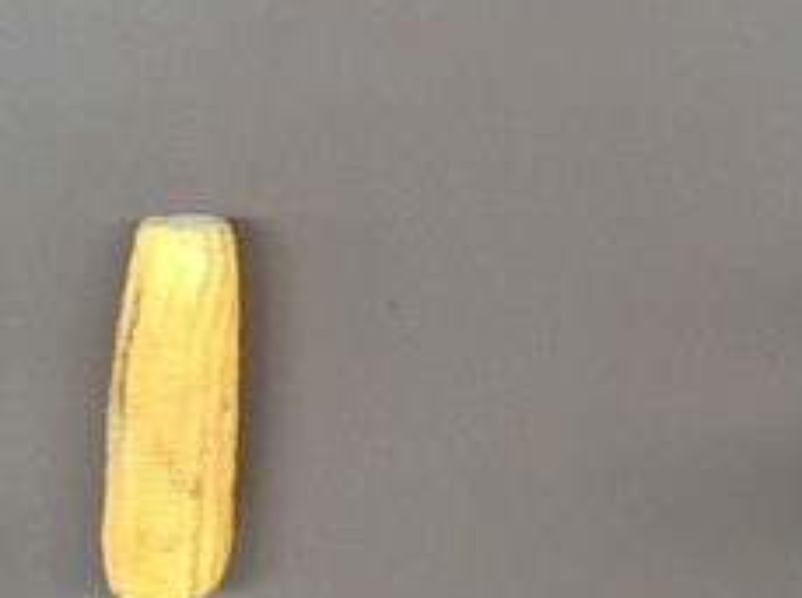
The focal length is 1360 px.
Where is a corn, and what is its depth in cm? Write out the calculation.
Pixel: (173, 410)
Opposite edges: (111, 411), (237, 416)
Size in pixels = √((237 - 111)² + (416 - 411)²) = 126 px
Real size ≈ 4.8 cm
Distance from the camera = focal length · real size / size in pixels = 1360 · 4.8 / 126 = 51.8 cm
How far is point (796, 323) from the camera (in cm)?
54.7
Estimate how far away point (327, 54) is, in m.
0.529
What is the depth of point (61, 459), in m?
0.561
